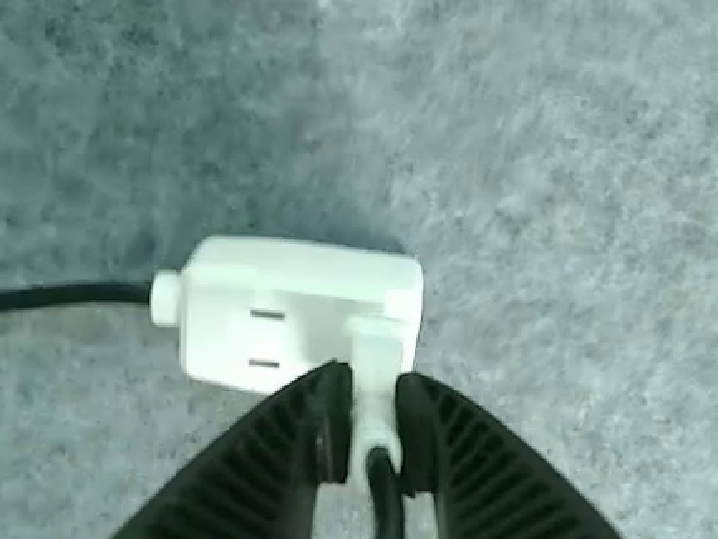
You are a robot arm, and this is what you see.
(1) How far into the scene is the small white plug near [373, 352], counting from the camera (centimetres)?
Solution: Close to 13.8 centimetres.
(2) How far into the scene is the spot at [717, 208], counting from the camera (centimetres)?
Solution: Close to 15.4 centimetres.
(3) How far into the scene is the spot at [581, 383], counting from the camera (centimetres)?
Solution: Close to 17.0 centimetres.
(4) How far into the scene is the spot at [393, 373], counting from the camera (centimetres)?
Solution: Close to 13.5 centimetres.
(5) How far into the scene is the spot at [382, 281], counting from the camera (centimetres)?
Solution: Close to 15.1 centimetres.
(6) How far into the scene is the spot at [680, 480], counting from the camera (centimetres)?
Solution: Close to 17.5 centimetres.
